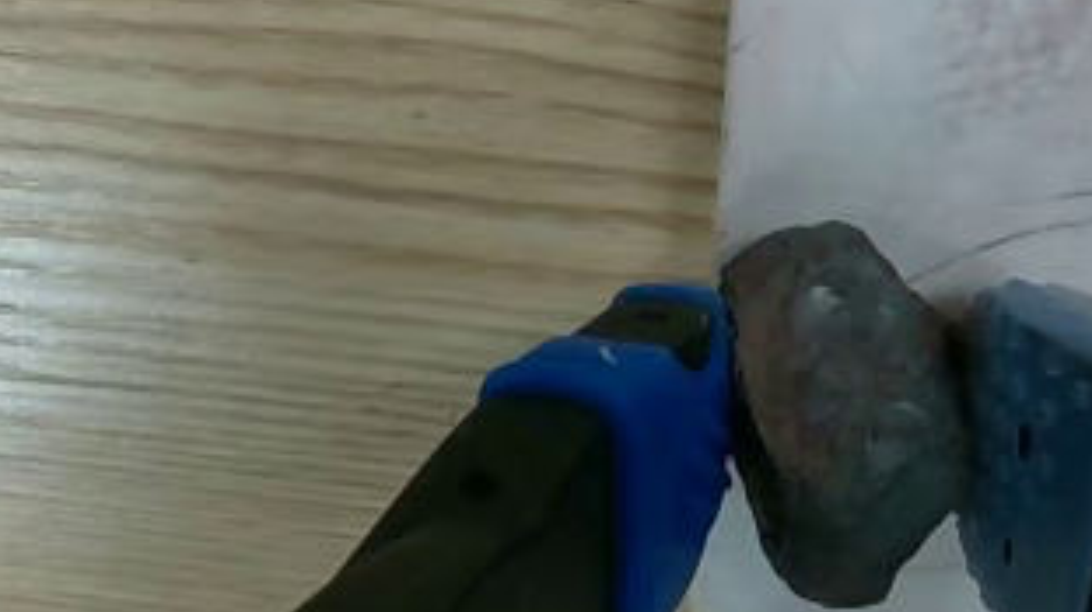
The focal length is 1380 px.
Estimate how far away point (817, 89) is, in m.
0.102
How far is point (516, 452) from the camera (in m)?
0.100
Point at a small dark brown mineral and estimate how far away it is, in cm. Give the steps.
Position in the image: (855, 410)
Endpoints: (739, 426), (962, 401)
Span in the image = √((962 - 739)² + (426 - 401)²) = 224 px
True span ≈ 2.0 cm
Depth = focal length × true span / span in the image = 1380 × 2.0 / 224 = 12.3 cm
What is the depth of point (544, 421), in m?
0.104
